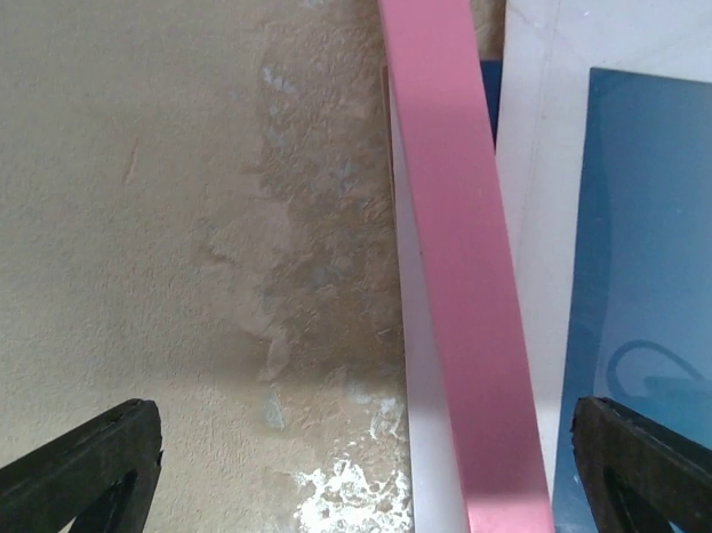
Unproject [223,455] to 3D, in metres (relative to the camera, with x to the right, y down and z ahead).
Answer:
(-0.037, 0.053, 0.124)

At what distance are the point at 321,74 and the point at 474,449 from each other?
105mm

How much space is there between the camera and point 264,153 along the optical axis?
125 millimetres

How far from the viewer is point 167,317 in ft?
0.41

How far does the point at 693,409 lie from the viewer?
12.5cm

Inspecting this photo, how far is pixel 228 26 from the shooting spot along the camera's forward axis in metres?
0.12

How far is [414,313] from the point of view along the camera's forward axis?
0.12 meters

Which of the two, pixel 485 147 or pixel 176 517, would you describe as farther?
pixel 176 517

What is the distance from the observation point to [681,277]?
12.6 cm

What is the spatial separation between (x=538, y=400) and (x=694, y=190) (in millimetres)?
76

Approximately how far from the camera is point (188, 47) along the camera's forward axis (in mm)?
124

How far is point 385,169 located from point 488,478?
0.08 metres

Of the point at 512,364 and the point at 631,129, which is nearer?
the point at 512,364

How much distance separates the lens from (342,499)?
0.410ft

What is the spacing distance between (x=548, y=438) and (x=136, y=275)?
123 millimetres

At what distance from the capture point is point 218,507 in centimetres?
12.4

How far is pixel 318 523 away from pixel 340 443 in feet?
0.08

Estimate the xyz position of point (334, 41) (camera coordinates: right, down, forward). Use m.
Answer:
(-0.006, -0.063, 0.125)

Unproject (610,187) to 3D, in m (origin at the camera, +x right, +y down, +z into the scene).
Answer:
(0.072, -0.022, 0.125)

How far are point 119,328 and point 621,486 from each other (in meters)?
0.12
